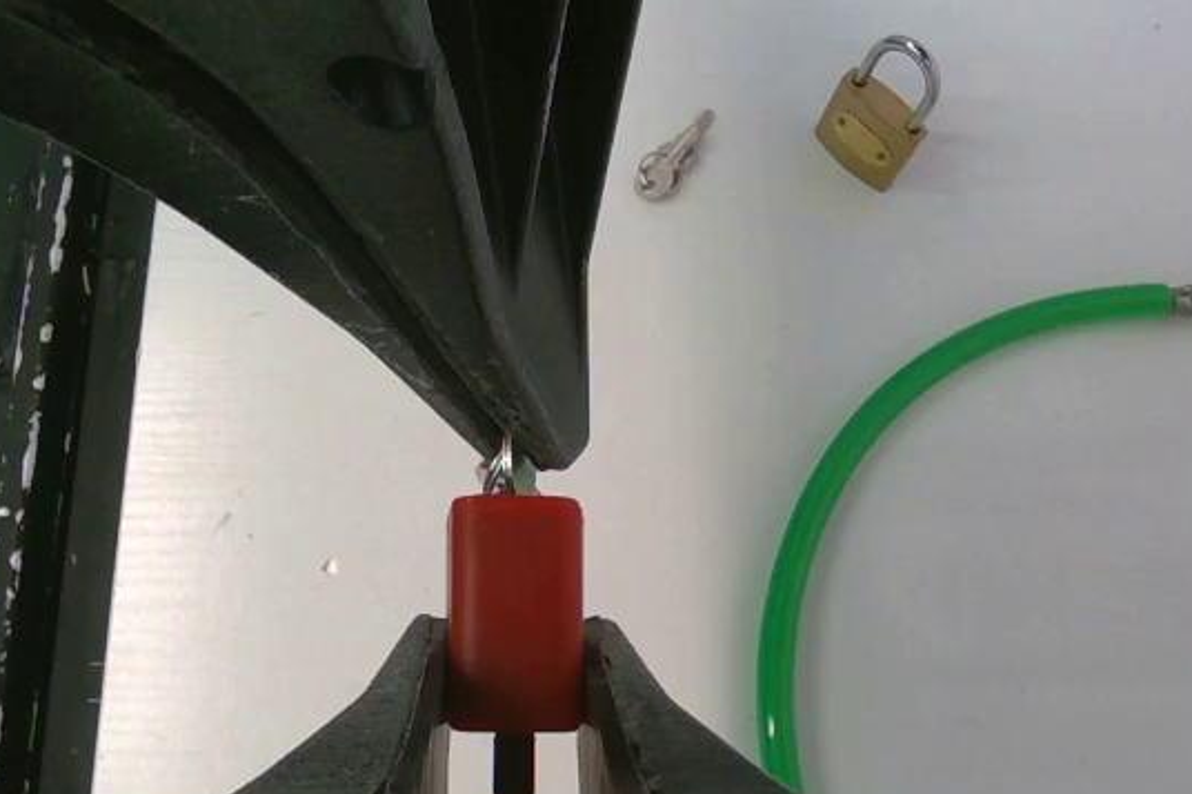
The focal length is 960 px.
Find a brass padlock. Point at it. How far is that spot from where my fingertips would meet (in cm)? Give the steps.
Where the fingertips would meet: pixel (520, 643), depth ≈ 14.9 cm
Brass padlock: pixel (872, 132), depth ≈ 35.0 cm
Forward = object depth - fingertip depth = 35.0 - 14.9 = 20.1 cm
Right of the fingertips ≈ 12.7 cm
Down from the fingertips ≈ -16.4 cm
Total distance = √(forward² + right² + down²) = √(20.1² + 12.7² + (-16.4)²) = 28.9 cm
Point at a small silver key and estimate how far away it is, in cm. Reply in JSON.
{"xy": [663, 165], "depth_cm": 36.0}
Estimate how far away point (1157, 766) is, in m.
0.319
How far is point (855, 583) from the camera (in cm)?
32.8
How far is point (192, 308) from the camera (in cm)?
33.9
